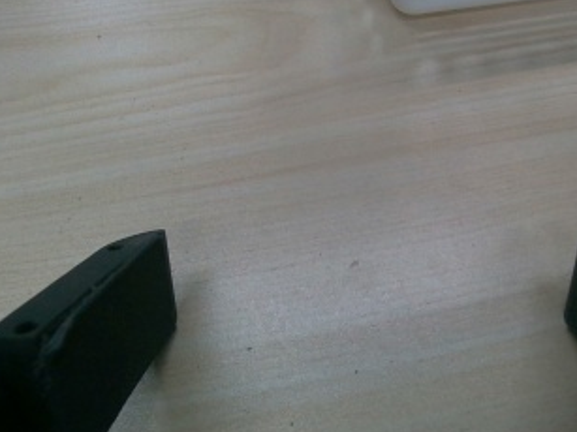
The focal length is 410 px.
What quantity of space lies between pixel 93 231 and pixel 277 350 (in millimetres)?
59

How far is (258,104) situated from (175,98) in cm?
2.7

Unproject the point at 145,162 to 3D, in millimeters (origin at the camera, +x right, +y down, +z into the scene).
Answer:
(-41, -16, 122)

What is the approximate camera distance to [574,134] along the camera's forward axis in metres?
0.11

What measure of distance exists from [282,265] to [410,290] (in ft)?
0.11

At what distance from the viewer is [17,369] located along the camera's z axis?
0.06m

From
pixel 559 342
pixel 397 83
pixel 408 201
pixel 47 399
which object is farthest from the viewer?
pixel 397 83

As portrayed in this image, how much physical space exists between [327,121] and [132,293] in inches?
3.03

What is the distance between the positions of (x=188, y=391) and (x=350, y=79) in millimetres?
101

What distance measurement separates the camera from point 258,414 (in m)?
0.09

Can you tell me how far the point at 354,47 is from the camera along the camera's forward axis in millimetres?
138

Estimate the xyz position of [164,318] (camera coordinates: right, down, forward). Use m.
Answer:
(-0.024, 0.020, 0.084)

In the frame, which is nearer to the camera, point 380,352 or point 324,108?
point 380,352

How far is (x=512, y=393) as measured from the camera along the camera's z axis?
0.279 ft

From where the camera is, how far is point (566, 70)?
4.97 inches

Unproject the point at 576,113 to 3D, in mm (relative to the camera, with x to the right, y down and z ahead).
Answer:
(89, -32, 118)

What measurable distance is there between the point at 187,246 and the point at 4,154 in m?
0.07

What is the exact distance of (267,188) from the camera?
11.5cm

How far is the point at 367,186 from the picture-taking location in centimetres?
11.2

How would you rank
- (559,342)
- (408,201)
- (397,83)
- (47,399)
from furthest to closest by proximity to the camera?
(397,83)
(408,201)
(559,342)
(47,399)

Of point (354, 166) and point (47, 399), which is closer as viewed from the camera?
point (47, 399)

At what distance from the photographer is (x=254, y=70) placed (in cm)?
13.6

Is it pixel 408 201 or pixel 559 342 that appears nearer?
pixel 559 342
